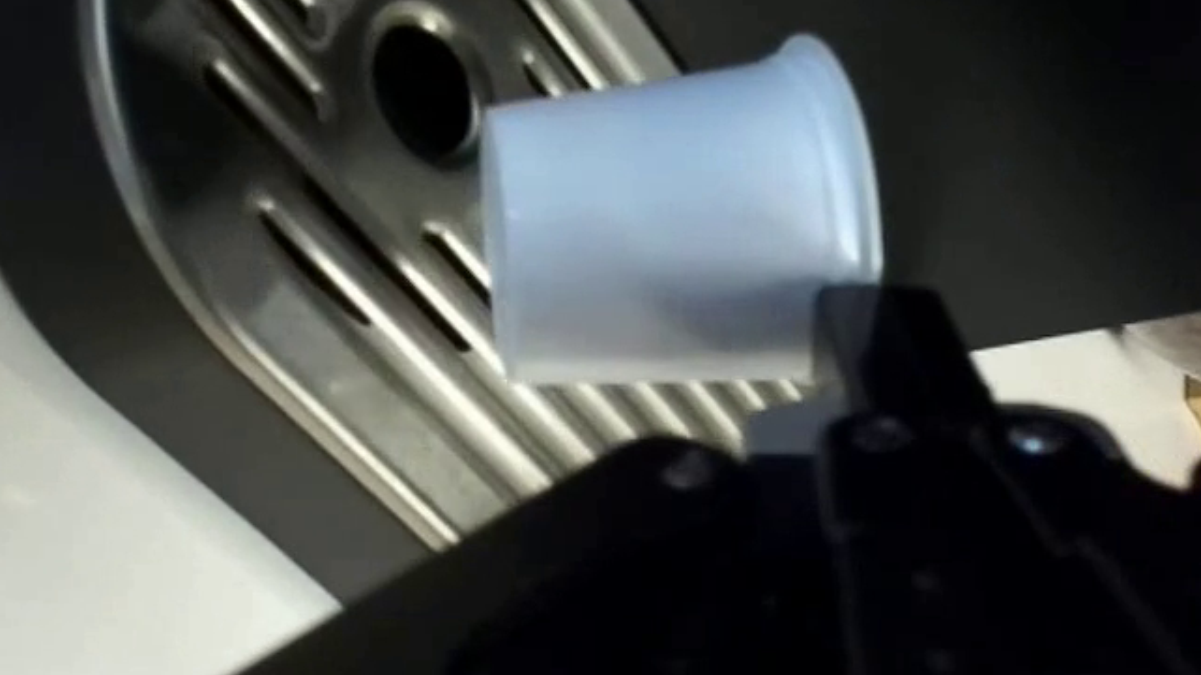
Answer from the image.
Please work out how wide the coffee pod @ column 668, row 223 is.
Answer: 5.0 cm.
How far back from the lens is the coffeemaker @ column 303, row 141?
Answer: 20.1 cm.
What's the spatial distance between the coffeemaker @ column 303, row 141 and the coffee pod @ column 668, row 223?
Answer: 6.1 cm.
